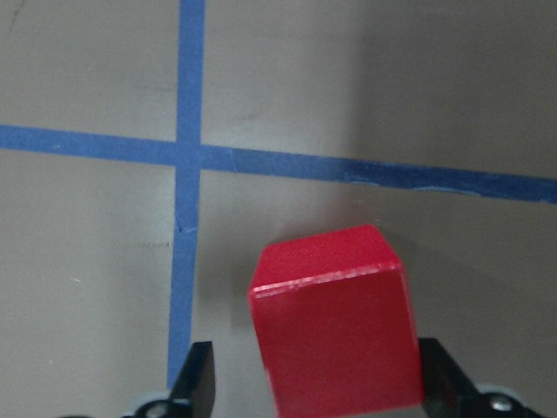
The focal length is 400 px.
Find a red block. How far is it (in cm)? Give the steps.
Position in the image: (329, 302)
Endpoints: (259, 341), (410, 310)
Apparent size = sqrt((410 - 259)**2 + (341 - 310)**2) = 154 px
Actual size ~ 4.8 cm
Depth = focal length * actual size / apparent size = 400 * 4.8 / 154 = 12.5 cm
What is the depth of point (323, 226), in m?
0.170
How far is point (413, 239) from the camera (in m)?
0.169
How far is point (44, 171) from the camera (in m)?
0.171
